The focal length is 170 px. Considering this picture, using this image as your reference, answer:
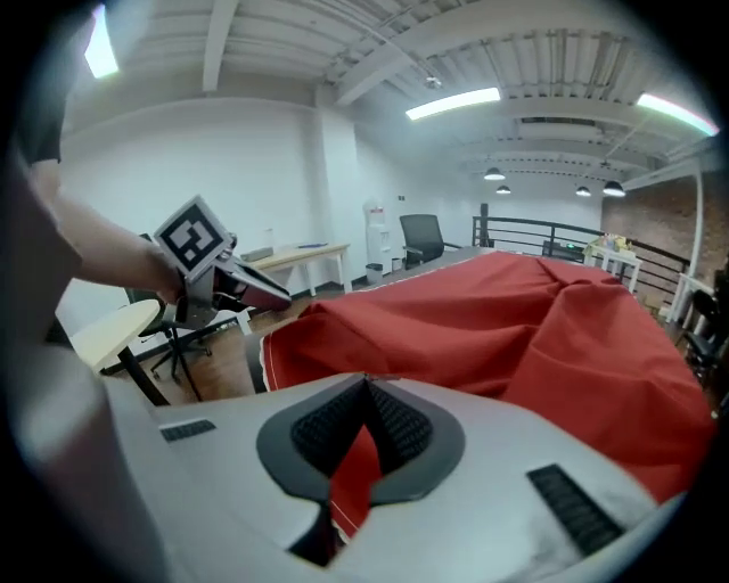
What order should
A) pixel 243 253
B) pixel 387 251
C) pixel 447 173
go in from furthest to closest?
pixel 447 173 → pixel 387 251 → pixel 243 253

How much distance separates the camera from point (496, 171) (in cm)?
290.3

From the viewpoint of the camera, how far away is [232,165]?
51.81 inches

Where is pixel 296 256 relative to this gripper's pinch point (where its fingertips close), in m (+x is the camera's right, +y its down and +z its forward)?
(-0.479, -0.289, 1.071)

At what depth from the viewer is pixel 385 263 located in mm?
2867

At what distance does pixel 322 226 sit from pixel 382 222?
38.84 inches

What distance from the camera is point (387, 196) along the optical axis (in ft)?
9.572

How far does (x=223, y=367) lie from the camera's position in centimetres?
116.5

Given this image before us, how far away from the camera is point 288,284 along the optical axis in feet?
6.883

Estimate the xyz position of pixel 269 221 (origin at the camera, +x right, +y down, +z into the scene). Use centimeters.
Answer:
(-110.6, -79.5, 178.3)

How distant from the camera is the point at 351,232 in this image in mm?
2369

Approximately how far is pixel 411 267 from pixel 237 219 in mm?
1925

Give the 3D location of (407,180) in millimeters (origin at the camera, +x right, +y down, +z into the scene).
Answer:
(870, -2238, 3136)

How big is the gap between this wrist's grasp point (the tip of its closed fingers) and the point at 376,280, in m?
2.415

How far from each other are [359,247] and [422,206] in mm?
2184

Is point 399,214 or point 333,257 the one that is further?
point 399,214

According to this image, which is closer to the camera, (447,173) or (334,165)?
(334,165)

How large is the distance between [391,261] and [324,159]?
187.5cm

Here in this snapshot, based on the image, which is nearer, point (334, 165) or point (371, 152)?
point (334, 165)

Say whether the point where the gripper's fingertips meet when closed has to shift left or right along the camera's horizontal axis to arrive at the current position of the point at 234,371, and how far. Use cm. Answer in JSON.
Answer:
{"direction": "left", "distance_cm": 106.3}

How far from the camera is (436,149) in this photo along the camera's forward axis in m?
3.506

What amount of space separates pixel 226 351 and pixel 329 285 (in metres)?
1.581

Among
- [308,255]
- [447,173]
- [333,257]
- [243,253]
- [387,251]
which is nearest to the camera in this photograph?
[308,255]

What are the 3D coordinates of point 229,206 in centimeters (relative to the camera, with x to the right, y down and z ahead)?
(-142.4, -87.8, 144.3)

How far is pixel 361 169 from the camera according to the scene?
2.404m

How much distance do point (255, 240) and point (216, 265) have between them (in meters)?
1.986

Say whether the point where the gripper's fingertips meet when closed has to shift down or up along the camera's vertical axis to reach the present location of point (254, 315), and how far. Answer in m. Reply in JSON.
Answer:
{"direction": "down", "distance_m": 0.261}
